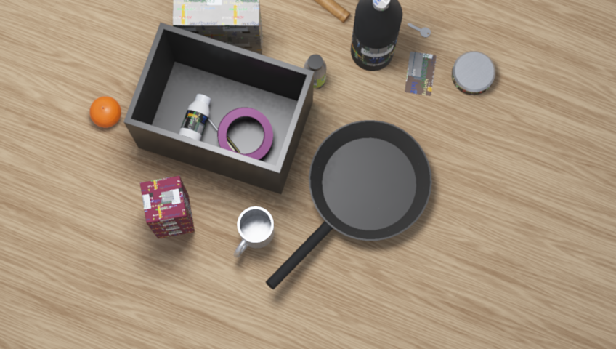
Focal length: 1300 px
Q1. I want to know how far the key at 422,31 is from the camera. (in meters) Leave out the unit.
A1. 2.6

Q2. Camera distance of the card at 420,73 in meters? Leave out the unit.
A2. 2.6

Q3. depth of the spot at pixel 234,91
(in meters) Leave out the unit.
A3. 2.6

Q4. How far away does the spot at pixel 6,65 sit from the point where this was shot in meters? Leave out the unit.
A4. 2.6

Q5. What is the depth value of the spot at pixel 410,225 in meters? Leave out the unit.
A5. 2.5

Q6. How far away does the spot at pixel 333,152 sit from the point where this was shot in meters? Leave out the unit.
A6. 2.6

